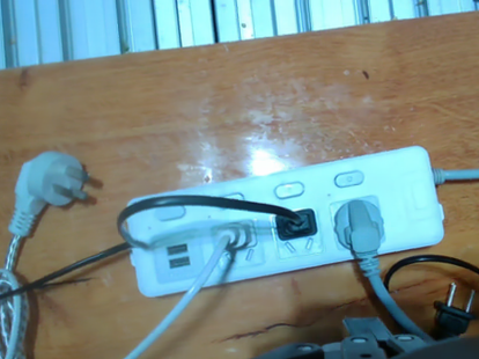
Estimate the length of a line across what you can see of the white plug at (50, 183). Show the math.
True size ≈ 5.5 cm
Edge pixels: (15, 206), (81, 164)
Size in the image = √((81 − 15)² + (206 − 164)²) = 78 px
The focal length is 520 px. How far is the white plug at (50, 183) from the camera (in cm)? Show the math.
Depth = focal length × true size ÷ size in the image = 520 × 5.5 ÷ 78 = 36.7 cm
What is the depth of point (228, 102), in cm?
39.9
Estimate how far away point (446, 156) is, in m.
0.394
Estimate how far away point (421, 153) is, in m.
0.360
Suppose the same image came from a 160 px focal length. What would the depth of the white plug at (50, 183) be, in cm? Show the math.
Depth = focal length × true size ÷ size in the image = 160 × 5.5 ÷ 78 = 11.3 cm
